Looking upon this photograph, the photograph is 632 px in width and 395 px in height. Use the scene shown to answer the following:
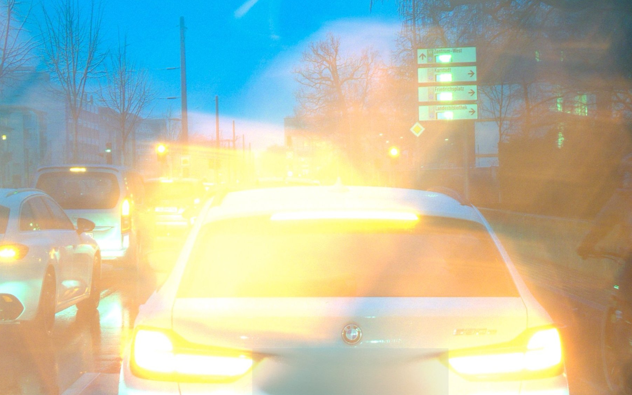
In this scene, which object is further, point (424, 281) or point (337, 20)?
point (337, 20)

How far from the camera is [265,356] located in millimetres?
4244

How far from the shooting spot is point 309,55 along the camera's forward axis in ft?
118

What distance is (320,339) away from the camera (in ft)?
13.9

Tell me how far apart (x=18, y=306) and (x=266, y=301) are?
6720mm

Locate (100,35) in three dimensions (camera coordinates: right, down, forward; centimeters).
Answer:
(-613, -459, 3407)

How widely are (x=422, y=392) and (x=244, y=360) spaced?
635mm

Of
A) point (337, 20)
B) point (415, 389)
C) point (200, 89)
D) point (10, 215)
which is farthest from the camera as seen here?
point (200, 89)

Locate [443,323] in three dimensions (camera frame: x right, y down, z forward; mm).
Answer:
(452, 444, 4243)

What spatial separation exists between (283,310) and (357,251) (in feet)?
1.10

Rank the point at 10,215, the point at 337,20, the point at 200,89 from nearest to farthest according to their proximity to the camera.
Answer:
1. the point at 10,215
2. the point at 337,20
3. the point at 200,89

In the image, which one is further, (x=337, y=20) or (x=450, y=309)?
(x=337, y=20)

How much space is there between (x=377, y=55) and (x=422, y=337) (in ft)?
105

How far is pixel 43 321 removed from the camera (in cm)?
1060

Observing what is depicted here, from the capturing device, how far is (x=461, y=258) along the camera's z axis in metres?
4.25

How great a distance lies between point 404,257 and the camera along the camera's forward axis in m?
4.25

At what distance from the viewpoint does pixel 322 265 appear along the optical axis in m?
4.29

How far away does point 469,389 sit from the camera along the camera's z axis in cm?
423

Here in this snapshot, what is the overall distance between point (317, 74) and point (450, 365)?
3201cm

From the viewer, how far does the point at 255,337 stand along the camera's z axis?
4.23 m

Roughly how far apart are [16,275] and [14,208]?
769mm

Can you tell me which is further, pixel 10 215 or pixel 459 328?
pixel 10 215

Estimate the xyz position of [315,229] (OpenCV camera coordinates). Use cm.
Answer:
(0, 12, 435)
